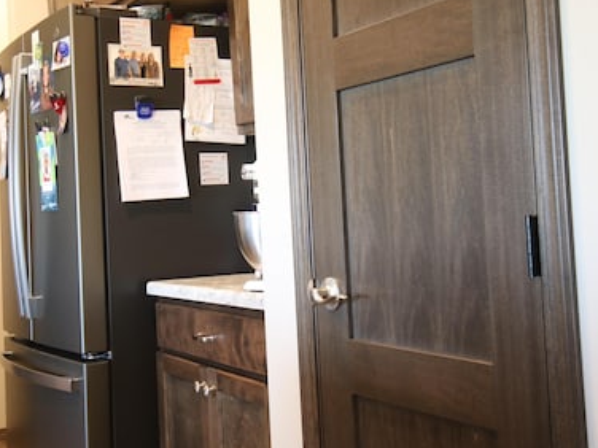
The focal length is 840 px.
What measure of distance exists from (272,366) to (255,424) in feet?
0.84

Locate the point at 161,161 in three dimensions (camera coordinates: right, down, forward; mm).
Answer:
(-414, -189, 2498)

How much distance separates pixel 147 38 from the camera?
2492 millimetres

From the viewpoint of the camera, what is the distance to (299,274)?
1695 mm

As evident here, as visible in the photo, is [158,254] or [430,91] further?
[158,254]

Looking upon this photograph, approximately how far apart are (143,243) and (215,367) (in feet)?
1.70

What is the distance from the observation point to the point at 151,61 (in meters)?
2.50

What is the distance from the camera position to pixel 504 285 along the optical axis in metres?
1.24

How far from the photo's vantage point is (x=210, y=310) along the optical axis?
2.15m

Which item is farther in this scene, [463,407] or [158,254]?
[158,254]

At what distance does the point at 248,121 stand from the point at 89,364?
848mm

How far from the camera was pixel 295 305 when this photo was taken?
172 centimetres

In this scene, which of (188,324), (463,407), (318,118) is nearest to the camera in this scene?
(463,407)

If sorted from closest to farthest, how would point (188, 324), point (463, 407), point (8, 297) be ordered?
point (463, 407) → point (188, 324) → point (8, 297)

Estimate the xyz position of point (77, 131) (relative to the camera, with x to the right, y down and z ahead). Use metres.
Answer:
(-0.64, -0.27, 2.38)

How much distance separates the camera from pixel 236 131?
8.60 ft

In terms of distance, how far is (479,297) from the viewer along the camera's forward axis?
1.30 m

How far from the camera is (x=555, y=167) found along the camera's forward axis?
3.72ft

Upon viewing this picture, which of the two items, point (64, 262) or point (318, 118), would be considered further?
point (64, 262)

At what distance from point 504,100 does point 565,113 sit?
0.11 m

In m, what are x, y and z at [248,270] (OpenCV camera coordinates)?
(-0.16, 0.15, 2.72)

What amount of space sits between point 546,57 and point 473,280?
356mm

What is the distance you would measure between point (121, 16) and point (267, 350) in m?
1.19
